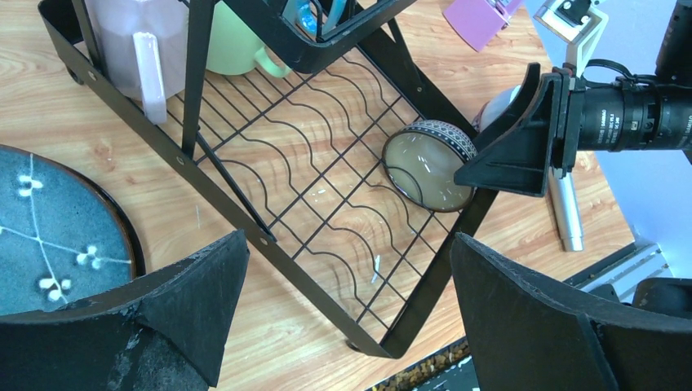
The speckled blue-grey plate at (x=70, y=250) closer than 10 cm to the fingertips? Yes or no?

no

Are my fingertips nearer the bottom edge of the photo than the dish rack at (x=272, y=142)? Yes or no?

Yes.

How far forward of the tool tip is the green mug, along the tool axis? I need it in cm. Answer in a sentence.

Along the gripper's pointing direction, the green mug lies ahead of the fingertips by 25.1 cm.

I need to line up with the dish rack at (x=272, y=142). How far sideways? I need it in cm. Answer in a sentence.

The horizontal offset in the image from the tool tip to the dish rack is 8.7 cm to the left.

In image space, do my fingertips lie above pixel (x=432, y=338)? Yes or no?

Yes.

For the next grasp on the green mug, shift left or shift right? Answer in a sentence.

The lateral correction needed for the green mug is to the left.

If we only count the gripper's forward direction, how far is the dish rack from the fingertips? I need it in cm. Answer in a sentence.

Depth-wise, along the approach, the dish rack lies in front of the fingers by 21.4 cm.

